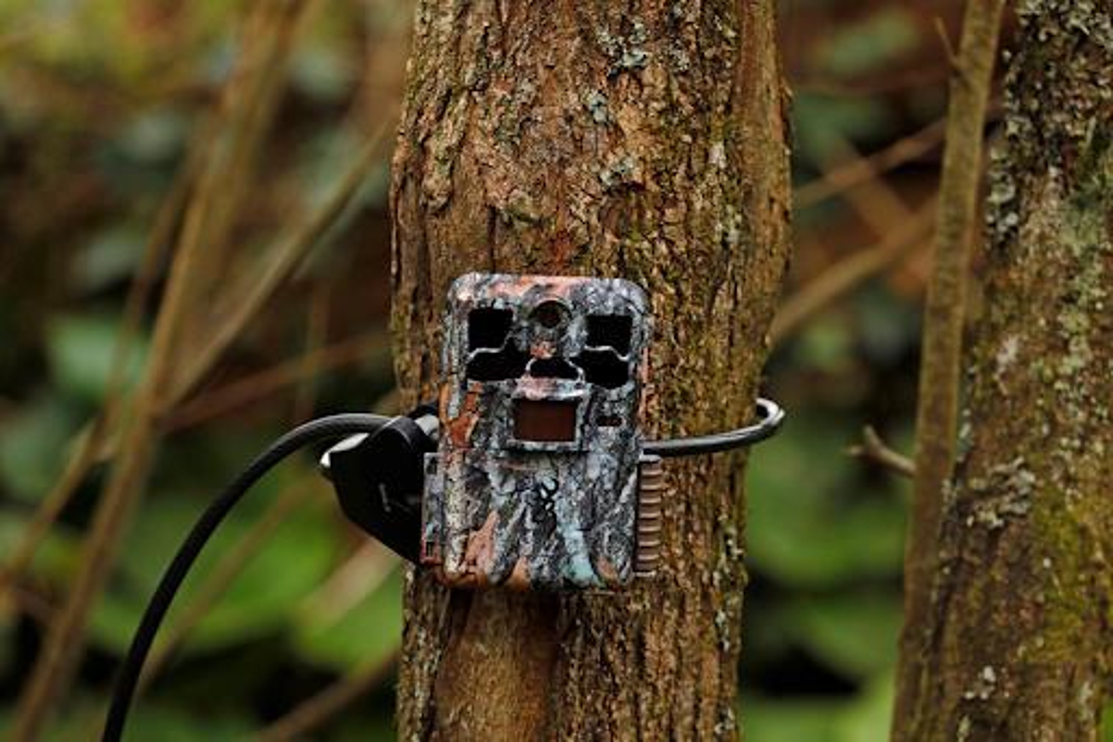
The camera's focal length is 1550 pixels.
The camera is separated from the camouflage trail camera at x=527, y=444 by fifty-nine centimetres.
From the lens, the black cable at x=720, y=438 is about sixty-three centimetres away.
